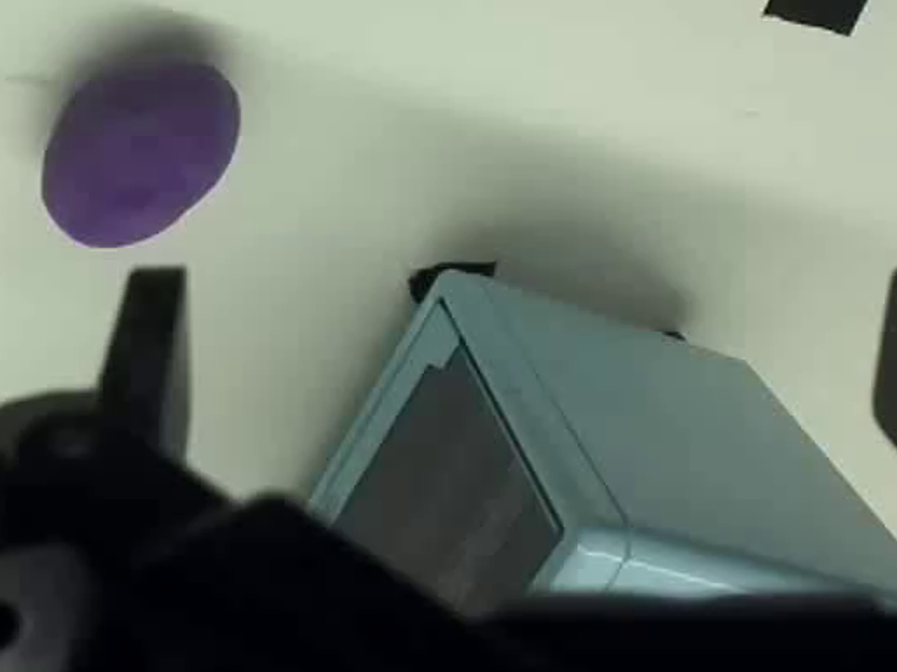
How broad is the rounded purple plush toy?
=> 74 millimetres.
Give me the range from the camera to the rounded purple plush toy.
=> 497 millimetres.
